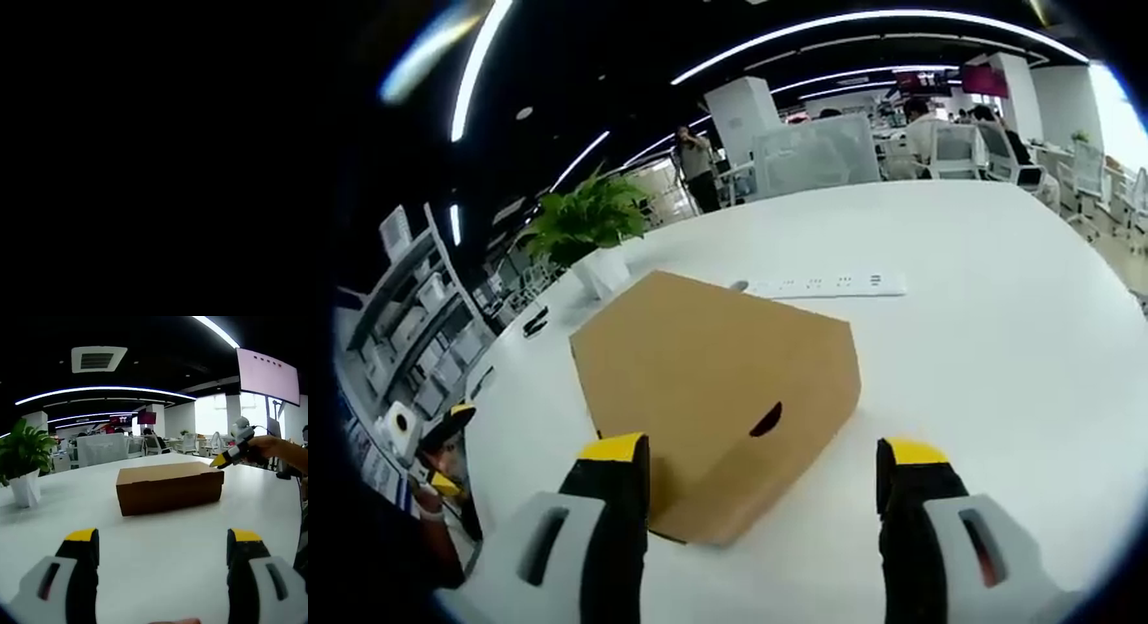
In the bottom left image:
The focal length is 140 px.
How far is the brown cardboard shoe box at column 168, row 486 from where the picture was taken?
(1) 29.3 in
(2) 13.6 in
2
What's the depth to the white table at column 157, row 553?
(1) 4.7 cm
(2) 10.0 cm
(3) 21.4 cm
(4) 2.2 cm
3
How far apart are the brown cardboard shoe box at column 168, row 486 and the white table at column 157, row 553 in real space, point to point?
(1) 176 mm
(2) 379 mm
1
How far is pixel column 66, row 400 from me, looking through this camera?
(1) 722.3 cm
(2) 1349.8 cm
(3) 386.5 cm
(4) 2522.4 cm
3
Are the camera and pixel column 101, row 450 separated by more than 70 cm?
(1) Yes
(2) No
1
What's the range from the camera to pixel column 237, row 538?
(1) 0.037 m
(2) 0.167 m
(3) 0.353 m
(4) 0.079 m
4
